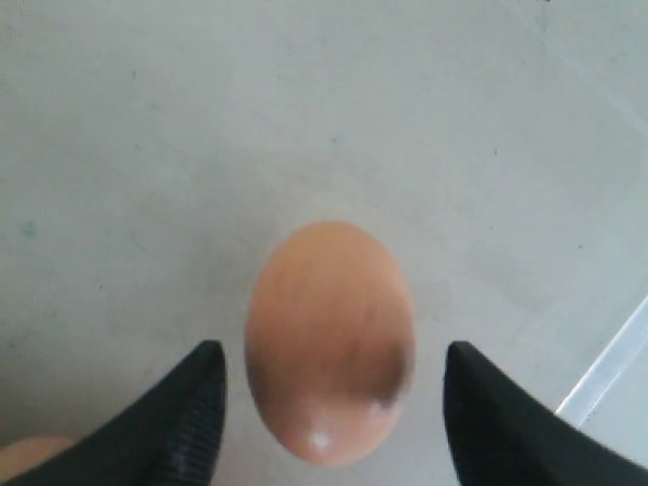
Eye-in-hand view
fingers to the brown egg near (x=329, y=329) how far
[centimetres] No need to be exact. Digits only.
1
